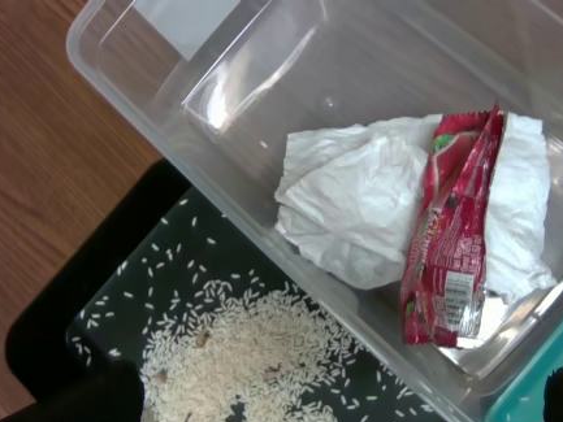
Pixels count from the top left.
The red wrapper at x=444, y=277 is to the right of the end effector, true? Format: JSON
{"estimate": true}
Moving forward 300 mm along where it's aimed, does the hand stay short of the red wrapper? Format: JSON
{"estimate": false}
